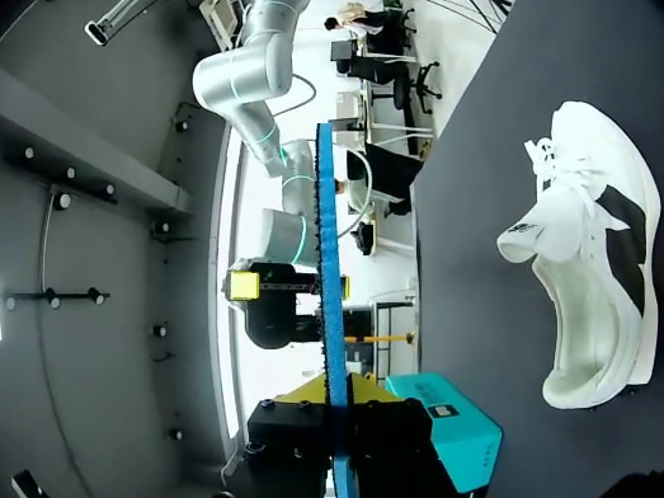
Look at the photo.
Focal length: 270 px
Depth to the spot at pixel (524, 412), please. Use a full sentence.
Answer: In camera coordinates, the spot at pixel (524, 412) has a depth of 0.27m.
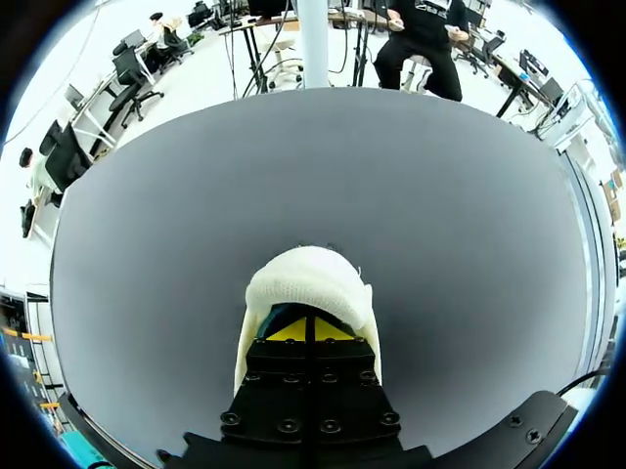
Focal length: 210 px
Depth to the spot at pixel (226, 252), please. Use a full sentence.
Answer: In camera coordinates, the spot at pixel (226, 252) has a depth of 0.20m.
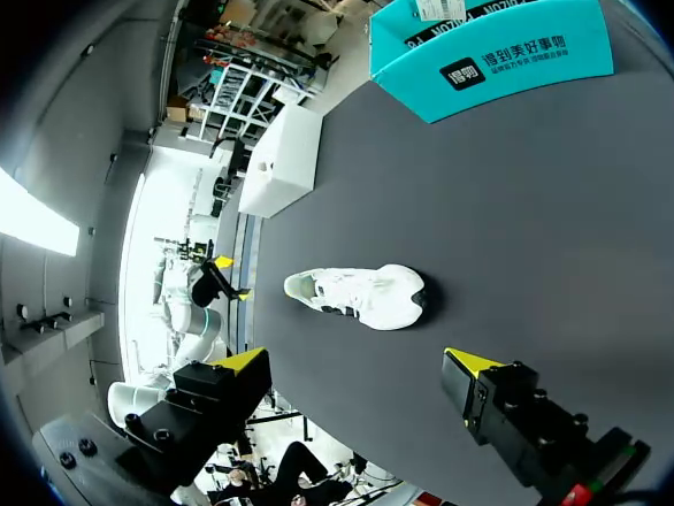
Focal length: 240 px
Depth to the white box at (284, 159), please. Use a full sentence.
Answer: In camera coordinates, the white box at (284, 159) has a depth of 0.66m.
